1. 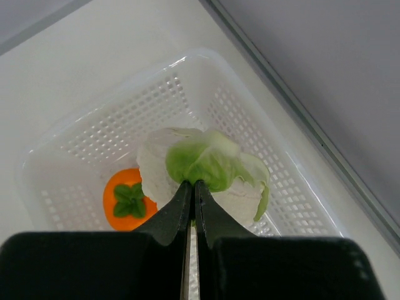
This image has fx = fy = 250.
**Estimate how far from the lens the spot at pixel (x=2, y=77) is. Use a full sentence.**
In this image, the depth of the spot at pixel (x=2, y=77) is roughly 39.8 centimetres.

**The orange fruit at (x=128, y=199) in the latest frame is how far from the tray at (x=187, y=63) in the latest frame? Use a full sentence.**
The Euclidean distance from the tray at (x=187, y=63) in the latest frame to the orange fruit at (x=128, y=199) in the latest frame measures 17.4 centimetres.

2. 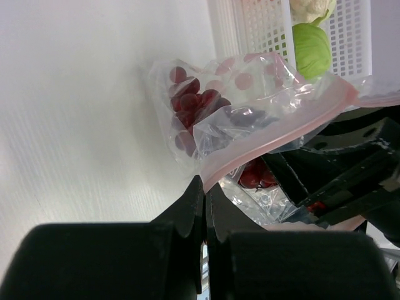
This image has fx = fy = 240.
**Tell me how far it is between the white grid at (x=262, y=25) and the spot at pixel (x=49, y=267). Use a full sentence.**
The actual distance between the white grid at (x=262, y=25) and the spot at pixel (x=49, y=267) is close to 39.6 centimetres.

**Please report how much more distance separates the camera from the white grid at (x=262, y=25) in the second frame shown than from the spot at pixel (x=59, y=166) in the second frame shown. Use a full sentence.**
Compared with the spot at pixel (x=59, y=166) in the second frame shown, the white grid at (x=262, y=25) in the second frame shown is farther from the lens by 10.2 centimetres.

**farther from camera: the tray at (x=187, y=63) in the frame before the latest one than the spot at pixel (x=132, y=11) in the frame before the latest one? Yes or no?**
no

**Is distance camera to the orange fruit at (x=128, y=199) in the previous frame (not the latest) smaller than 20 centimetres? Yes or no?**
no

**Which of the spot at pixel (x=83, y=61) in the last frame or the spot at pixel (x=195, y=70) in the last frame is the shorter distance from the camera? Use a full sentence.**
In the depth comparison of the spot at pixel (x=83, y=61) in the last frame and the spot at pixel (x=195, y=70) in the last frame, the closer one is the spot at pixel (x=83, y=61) in the last frame.

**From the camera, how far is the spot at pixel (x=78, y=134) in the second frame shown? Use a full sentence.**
The depth of the spot at pixel (x=78, y=134) in the second frame shown is 26.3 centimetres.

